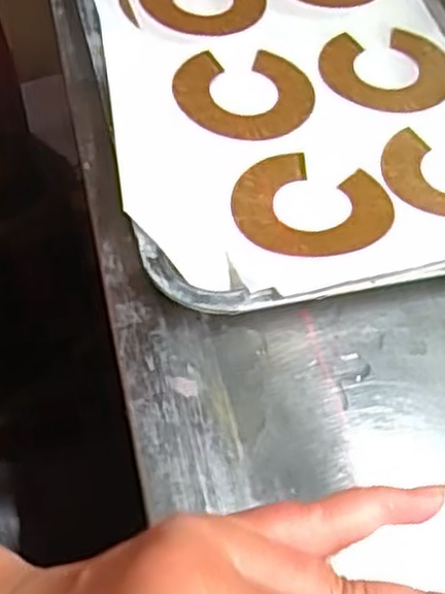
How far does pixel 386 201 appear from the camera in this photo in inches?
15.84

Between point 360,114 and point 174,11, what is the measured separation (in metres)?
0.151

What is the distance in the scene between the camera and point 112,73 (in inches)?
17.07

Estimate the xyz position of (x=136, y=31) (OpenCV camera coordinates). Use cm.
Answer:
(-5.3, -16.5, 46.8)

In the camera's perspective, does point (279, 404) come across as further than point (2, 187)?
No

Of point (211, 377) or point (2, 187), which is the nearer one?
point (211, 377)

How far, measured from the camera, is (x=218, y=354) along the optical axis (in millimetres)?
352

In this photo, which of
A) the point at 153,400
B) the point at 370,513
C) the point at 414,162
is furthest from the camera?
the point at 414,162

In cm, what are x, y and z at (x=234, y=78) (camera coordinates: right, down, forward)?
(0.8, -13.4, 46.3)

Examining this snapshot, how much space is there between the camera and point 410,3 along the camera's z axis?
517mm

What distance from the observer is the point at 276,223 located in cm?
38.8

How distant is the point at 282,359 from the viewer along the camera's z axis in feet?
1.151

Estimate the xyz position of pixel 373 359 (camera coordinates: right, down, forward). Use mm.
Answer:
(72, 29, 357)

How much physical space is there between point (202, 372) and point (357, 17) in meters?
0.297

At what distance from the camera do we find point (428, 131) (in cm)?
44.2

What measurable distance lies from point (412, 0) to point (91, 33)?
0.748 ft

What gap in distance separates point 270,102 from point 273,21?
0.259 feet

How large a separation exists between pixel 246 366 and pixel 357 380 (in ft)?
0.170

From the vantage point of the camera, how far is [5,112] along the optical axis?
1.639ft

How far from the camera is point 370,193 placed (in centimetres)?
40.7

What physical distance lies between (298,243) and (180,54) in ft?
0.551

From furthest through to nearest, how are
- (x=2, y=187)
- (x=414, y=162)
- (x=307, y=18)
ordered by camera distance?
(x=2, y=187) > (x=307, y=18) > (x=414, y=162)

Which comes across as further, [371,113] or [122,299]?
[371,113]
